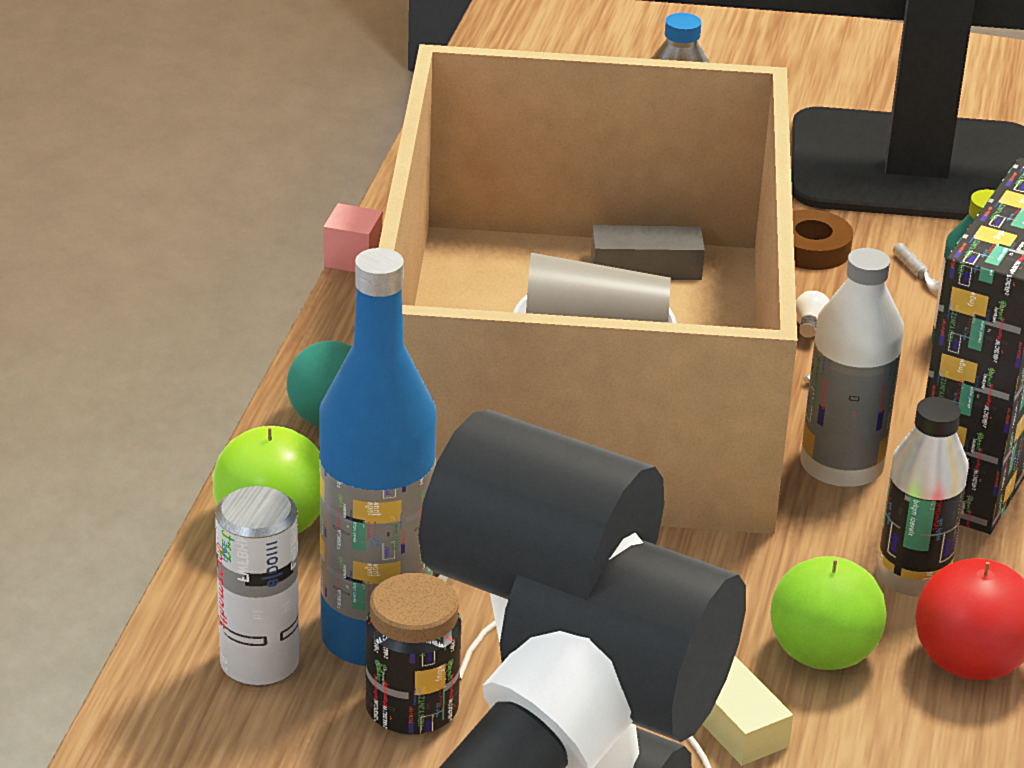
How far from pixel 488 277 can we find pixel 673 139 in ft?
0.625

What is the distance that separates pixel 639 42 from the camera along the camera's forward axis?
2.577 meters

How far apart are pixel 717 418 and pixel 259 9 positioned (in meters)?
2.545

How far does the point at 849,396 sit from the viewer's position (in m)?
1.957

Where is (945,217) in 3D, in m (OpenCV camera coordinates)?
(0.376, -0.144, 2.325)

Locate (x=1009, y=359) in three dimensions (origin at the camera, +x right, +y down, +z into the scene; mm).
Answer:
(348, -17, 1877)

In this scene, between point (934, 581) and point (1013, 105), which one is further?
point (1013, 105)

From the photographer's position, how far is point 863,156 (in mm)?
2392

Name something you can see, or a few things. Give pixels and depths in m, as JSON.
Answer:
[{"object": "can", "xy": [257, 585], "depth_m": 1.742}]

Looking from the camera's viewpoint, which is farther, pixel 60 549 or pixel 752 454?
pixel 60 549

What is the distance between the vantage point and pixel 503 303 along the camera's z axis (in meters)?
2.186

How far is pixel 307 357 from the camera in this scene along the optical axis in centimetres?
200.9

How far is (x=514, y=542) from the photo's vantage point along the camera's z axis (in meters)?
1.297

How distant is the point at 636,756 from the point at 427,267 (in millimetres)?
809

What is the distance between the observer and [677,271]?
222.1 centimetres

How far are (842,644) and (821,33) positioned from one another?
968 mm

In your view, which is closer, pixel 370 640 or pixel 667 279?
pixel 370 640

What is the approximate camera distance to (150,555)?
315.1cm
